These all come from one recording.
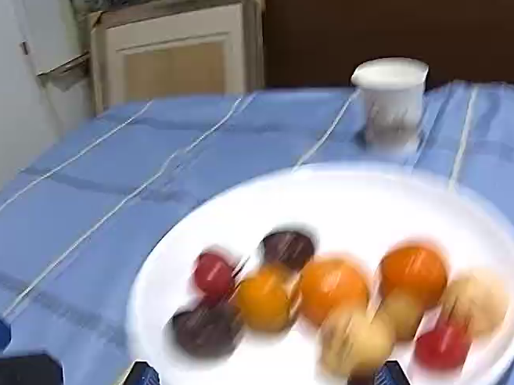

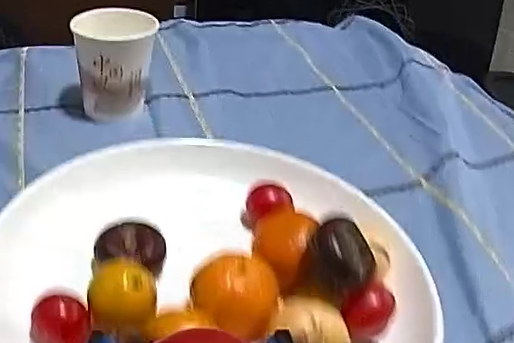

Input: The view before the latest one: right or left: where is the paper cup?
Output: Right
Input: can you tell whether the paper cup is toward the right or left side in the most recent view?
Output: Left
